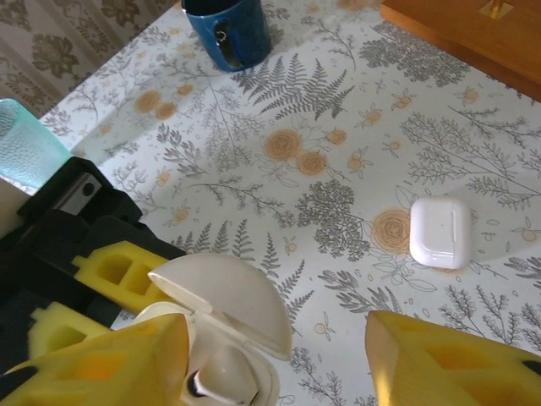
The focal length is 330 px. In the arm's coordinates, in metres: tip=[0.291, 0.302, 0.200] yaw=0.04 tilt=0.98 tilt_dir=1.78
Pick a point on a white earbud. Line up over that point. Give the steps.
White earbud: at (221, 376)
Where the gripper would land: (277, 328)
Error right in the picture ≈ -0.016 m
Error up in the picture ≈ -0.012 m
Picture right, in the arm's axes = (cos(yaw), sin(yaw)) = (cos(0.04), sin(0.04)) = (0.999, 0.040)
Picture up, in the arm's axes = (-sin(yaw), cos(yaw)) = (-0.040, 0.999)
Move = error right * picture right + error up * picture up = -0.016 * (0.999, 0.040) + (-0.012) * (-0.040, 0.999) = (-0.016, -0.013) m
New position = tip + move = (0.291, 0.302) + (-0.016, -0.013) = (0.275, 0.289) m
Distance to move = sqrt((-0.016)^2 + (-0.013)^2) = 0.021 m
Lined up before moving (within 0.02 m)? 0.021 >= 0.02, so no
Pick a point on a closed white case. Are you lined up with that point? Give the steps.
Closed white case: at (439, 233)
Where the gripper would land: (277, 328)
Error right in the picture ≈ 0.092 m
Error up in the picture ≈ 0.088 m
Picture right, in the arm's axes = (cos(yaw), sin(yaw)) = (cos(0.04), sin(0.04)) = (0.999, 0.040)
Picture up, in the arm's axes = (-sin(yaw), cos(yaw)) = (-0.040, 0.999)
Move = error right * picture right + error up * picture up = 0.092 * (0.999, 0.040) + 0.088 * (-0.040, 0.999) = (0.088, 0.092) m
New position = tip + move = (0.291, 0.302) + (0.088, 0.092) = (0.379, 0.394) m
Distance to move = sqrt(0.088^2 + 0.092^2) = 0.127 m
Lined up (within 0.02 m)? 0.127 >= 0.02, so no
